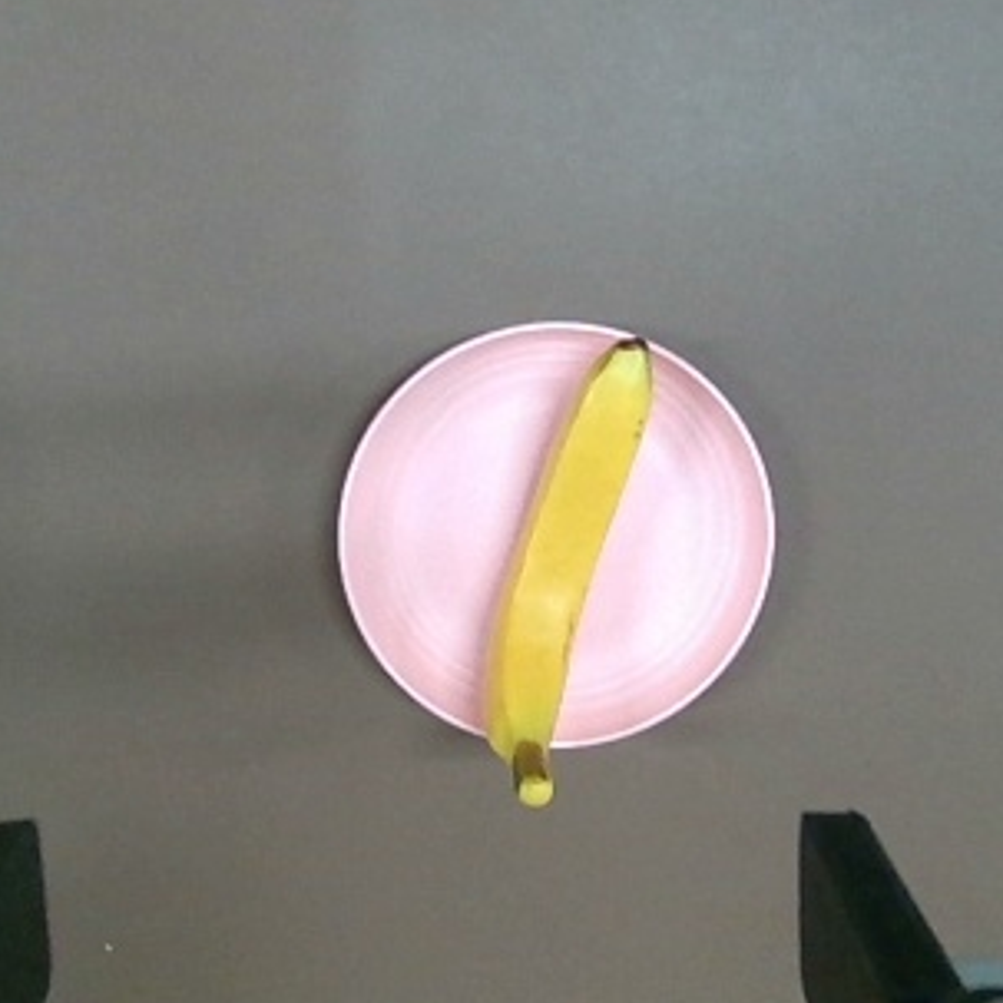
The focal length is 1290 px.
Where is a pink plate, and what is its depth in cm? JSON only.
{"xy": [445, 471], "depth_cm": 59.2}
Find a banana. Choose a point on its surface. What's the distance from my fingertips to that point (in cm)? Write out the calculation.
Where the fingertips would meet: at (423, 842), depth ≈ 16.4 cm
Banana: at (590, 455), depth ≈ 56.2 cm
Forward = object depth - fingertip depth = 56.2 - 16.4 = 39.8 cm
Right of the fingertips ≈ 4.7 cm
Down from the fingertips ≈ -2.5 cm
Distance = √(forward² + right² + down²) = √(39.8² + 4.7² + (-2.5)²) = 40.2 cm
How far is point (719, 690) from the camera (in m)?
0.613
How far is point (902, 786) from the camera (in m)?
0.619
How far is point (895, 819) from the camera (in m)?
0.621
